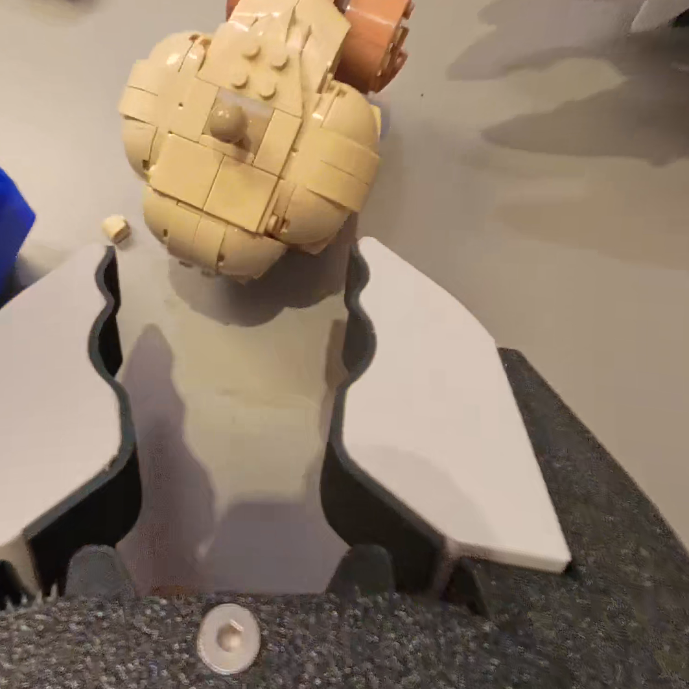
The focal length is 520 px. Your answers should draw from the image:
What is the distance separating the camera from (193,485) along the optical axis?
0.181 m

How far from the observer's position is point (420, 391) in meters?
0.088

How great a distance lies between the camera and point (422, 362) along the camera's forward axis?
9.4 cm

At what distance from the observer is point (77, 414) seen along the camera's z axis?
0.239 ft

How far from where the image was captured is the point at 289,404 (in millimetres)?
193

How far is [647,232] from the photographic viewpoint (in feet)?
0.767

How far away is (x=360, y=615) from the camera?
5.6 cm

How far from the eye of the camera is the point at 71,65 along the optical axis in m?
0.199

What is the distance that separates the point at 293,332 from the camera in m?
0.198

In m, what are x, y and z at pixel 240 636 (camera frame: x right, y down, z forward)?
(-0.012, 0.029, 0.055)
